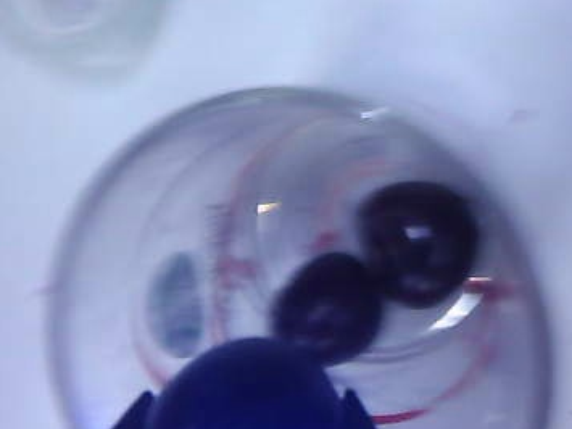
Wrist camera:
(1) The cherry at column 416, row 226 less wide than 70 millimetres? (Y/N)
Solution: Y
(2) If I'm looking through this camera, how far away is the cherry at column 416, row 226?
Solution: 180 millimetres
